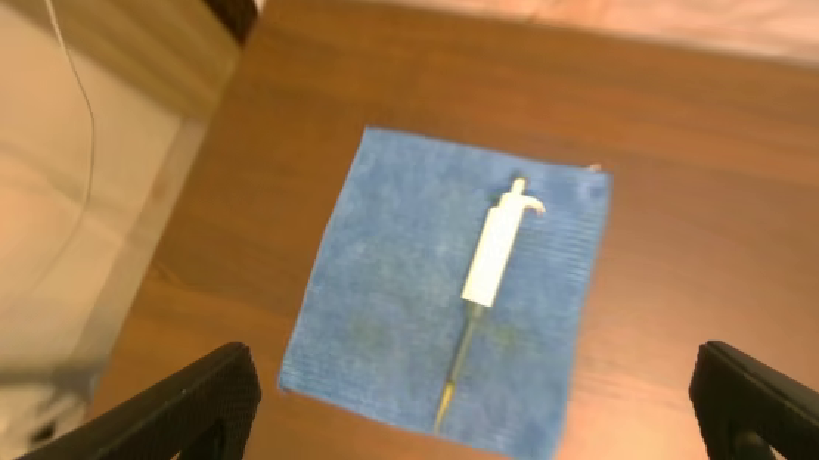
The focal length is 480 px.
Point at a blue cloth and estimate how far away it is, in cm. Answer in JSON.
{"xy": [381, 317], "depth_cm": 50.2}
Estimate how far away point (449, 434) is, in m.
0.465
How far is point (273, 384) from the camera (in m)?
0.493
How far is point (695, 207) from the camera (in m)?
0.508
